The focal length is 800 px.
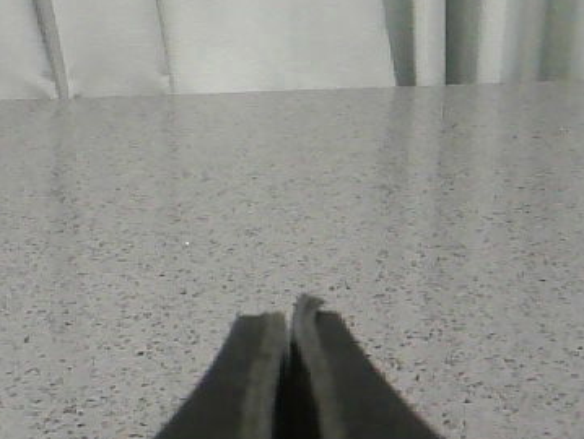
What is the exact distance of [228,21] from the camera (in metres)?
0.663

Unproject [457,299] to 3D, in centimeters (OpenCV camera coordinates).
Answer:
(7.0, 3.4, 33.7)

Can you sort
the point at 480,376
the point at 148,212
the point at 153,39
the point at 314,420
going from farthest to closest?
the point at 153,39 > the point at 148,212 > the point at 480,376 > the point at 314,420

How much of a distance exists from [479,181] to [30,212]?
256mm

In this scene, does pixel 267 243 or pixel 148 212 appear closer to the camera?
pixel 267 243

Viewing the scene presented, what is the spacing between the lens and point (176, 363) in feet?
0.976

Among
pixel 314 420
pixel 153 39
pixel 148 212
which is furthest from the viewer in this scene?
pixel 153 39

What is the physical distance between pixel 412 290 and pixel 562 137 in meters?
0.251

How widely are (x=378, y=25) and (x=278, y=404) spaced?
0.600 meters

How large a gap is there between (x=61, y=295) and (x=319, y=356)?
0.876ft

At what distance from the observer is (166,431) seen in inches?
3.34

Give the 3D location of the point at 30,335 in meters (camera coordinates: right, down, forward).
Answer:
(-0.104, 0.046, 0.319)

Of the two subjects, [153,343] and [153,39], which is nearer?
[153,343]

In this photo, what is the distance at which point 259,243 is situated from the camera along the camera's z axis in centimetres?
39.4

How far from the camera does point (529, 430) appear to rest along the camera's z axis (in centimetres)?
25.8

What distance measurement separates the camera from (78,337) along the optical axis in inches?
12.45

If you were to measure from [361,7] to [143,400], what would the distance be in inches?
18.23

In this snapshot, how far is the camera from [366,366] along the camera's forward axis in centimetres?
10.1

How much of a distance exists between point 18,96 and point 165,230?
1.078 feet

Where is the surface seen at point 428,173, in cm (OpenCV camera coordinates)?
(8.2, -2.8, 48.1)

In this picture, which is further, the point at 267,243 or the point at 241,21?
the point at 241,21

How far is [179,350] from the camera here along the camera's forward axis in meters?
0.306

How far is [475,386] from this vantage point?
0.280m
